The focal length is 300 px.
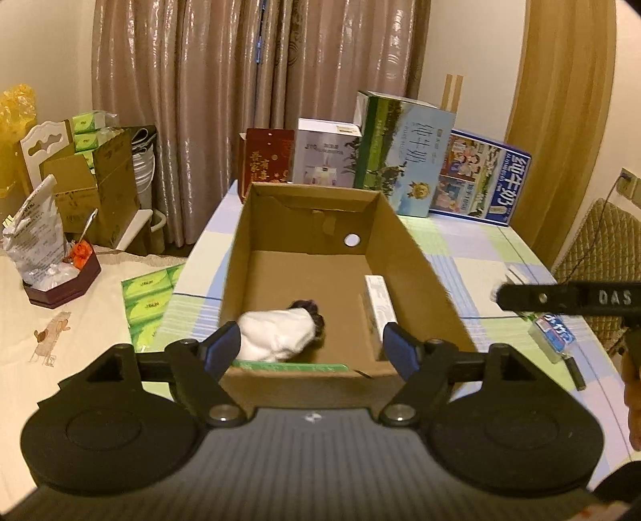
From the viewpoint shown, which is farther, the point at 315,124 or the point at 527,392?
the point at 315,124

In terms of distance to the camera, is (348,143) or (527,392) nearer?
(527,392)

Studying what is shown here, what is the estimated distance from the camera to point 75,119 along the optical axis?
0.89 metres

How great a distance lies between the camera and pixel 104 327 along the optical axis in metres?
0.62

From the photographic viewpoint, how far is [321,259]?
1.701 ft

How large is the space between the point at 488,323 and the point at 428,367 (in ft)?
1.43

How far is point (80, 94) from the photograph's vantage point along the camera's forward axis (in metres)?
1.18

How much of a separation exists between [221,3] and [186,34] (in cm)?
23.9

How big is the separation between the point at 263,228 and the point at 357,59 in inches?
47.95

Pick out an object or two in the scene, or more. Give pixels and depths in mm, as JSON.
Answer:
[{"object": "brown cardboard box", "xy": [405, 249], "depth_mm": 376}]

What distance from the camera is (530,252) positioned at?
2.090ft

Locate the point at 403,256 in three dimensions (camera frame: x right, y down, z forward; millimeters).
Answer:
(118, 3, 382)

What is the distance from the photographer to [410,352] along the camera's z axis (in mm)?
105

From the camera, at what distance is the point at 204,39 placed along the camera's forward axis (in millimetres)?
1137

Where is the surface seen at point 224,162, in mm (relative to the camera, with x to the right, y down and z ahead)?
(-480, -498, 1527)

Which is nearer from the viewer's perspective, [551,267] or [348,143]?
[348,143]

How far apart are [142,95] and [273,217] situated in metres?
1.43

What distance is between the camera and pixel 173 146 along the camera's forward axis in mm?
1413
